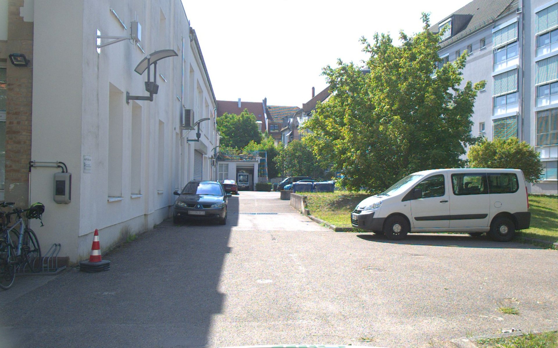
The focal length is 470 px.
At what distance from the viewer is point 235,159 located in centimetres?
7532

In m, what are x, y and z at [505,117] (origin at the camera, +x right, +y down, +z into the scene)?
(15.73, -3.67, 33.32)

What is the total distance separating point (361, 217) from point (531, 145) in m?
22.9

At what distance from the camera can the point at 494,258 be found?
930 centimetres

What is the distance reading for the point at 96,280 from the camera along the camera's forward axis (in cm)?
673

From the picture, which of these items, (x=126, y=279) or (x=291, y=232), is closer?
(x=126, y=279)

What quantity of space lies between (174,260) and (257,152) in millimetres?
66913

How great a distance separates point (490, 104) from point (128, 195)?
31.0 metres

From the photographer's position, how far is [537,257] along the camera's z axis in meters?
9.53

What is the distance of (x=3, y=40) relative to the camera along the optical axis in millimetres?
7762

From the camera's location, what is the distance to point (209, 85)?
1444 inches

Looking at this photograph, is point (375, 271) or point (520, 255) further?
point (520, 255)

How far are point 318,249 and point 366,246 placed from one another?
1312 millimetres

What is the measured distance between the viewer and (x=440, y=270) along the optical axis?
25.8ft

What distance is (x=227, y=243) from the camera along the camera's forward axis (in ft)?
36.1

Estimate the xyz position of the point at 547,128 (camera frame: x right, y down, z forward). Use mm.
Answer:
(16540, -2525, 29387)

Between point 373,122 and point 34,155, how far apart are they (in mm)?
16968

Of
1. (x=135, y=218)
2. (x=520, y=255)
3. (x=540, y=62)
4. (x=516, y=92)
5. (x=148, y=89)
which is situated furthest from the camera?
(x=516, y=92)

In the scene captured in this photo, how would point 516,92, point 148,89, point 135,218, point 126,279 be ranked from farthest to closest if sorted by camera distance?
point 516,92
point 135,218
point 148,89
point 126,279

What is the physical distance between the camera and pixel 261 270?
25.6 ft

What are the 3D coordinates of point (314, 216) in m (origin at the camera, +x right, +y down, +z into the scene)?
(1.27, 1.81, 19.54)

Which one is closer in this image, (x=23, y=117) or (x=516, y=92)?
(x=23, y=117)

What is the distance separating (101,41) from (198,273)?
4527 mm
